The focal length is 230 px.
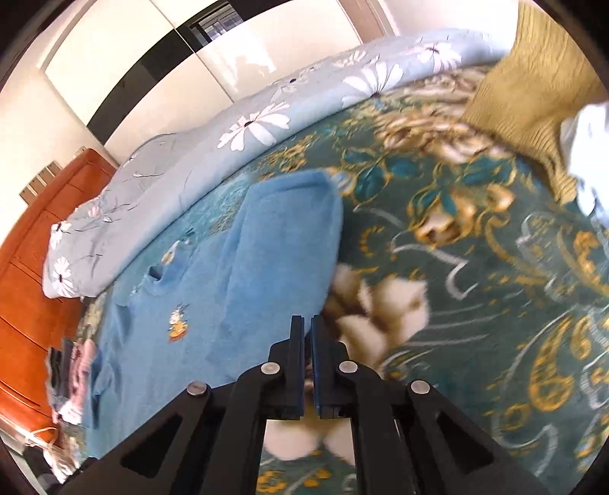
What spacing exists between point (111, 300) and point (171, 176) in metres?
0.42

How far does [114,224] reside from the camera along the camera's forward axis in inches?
27.94

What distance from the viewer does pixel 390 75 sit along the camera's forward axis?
33.7cm

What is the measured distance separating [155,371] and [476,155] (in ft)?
1.52

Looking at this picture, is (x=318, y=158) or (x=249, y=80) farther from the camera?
(x=249, y=80)

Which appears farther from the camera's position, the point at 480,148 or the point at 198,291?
the point at 198,291

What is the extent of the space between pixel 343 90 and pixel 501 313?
0.45 metres

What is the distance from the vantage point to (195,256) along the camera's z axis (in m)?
0.34

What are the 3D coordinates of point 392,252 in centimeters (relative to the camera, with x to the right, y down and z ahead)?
(7.0, -0.8, 17.6)

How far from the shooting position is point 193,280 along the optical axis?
0.992ft

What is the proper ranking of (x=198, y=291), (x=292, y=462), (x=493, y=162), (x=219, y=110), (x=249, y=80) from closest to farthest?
(x=292, y=462) < (x=493, y=162) < (x=198, y=291) < (x=249, y=80) < (x=219, y=110)

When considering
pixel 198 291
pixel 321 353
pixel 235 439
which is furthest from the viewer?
pixel 198 291

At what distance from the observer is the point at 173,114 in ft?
4.08

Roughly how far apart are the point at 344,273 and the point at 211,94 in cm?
169.5

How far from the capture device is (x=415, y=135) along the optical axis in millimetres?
245

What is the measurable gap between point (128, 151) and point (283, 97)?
1.65 m

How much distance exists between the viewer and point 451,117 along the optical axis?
23.1 cm

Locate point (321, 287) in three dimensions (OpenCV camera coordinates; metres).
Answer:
(0.013, 0.018, 0.170)

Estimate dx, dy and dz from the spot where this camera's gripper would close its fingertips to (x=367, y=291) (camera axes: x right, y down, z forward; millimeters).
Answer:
(46, -15, 40)

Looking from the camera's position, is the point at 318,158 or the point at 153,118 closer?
the point at 318,158

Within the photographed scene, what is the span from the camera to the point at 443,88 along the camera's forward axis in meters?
0.29

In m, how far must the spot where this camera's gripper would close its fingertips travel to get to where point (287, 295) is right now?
0.05

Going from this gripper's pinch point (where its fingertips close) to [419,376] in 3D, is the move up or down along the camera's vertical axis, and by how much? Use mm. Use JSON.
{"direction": "down", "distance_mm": 33}

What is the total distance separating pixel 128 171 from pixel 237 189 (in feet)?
3.21

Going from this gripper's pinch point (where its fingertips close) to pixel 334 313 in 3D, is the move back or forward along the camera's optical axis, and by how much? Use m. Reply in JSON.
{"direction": "forward", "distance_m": 0.044}

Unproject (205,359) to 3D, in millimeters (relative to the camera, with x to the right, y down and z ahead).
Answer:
(-98, 97, 205)

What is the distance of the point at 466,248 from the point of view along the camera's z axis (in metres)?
0.14
